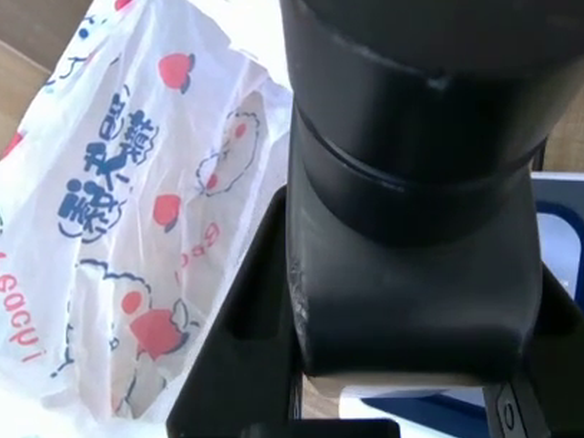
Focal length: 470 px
The z-distance from the camera to pixel x=22, y=144 is 30 centimetres.
The straight-line distance between pixel x=125, y=319 and pixel x=45, y=131 is 14 centimetres.
The z-distance from the camera to pixel x=492, y=339 is 7 centimetres.
